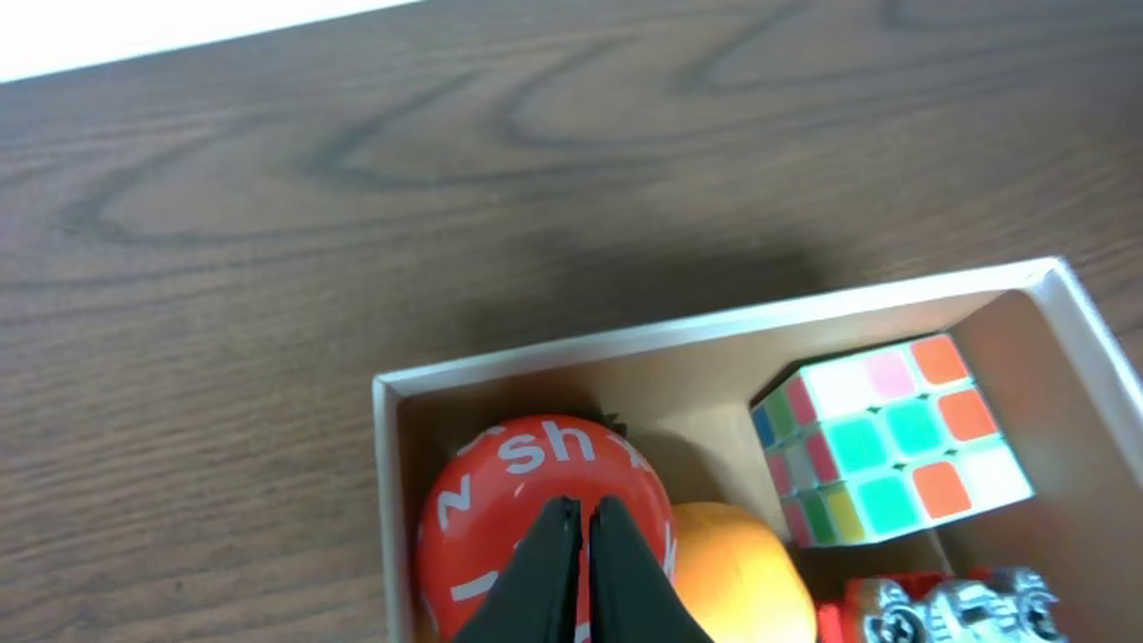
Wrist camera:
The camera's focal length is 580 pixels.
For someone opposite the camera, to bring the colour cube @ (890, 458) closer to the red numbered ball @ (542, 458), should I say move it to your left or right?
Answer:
right
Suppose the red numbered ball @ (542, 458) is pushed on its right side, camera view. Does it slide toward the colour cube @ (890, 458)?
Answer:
no
